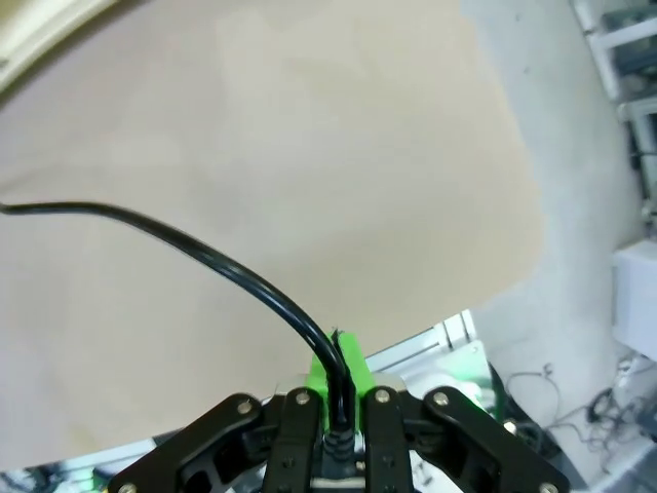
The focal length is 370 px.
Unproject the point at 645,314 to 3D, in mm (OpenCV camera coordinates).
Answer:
(1432, 272, 1236)

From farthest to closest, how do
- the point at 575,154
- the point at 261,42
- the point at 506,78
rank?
the point at 575,154 > the point at 506,78 > the point at 261,42

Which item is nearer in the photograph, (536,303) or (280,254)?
(280,254)

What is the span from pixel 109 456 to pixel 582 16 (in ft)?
7.228

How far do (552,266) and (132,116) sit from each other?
5.099ft

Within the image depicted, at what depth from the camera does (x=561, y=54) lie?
3.931 ft

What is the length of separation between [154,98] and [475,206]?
0.317 metres

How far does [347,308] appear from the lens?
0.346 metres

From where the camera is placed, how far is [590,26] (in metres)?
1.157

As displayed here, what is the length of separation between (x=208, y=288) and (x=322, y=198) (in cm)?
13.2

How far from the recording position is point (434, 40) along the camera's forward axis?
1.003 feet

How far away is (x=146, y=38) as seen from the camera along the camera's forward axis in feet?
0.910

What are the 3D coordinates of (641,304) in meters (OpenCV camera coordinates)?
(1.421, 0.227, 1.261)

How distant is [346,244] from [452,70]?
0.197m

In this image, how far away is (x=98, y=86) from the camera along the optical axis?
28.0 cm

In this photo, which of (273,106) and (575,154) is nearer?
(273,106)

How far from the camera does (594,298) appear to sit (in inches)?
56.01

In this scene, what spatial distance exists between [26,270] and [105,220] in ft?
0.405

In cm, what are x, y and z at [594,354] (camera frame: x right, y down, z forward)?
(133.8, 50.4, 149.5)

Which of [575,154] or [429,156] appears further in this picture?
[575,154]

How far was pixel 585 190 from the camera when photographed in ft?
4.319

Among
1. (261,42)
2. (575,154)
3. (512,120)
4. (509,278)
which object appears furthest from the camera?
(575,154)

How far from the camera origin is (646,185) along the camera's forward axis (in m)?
1.242
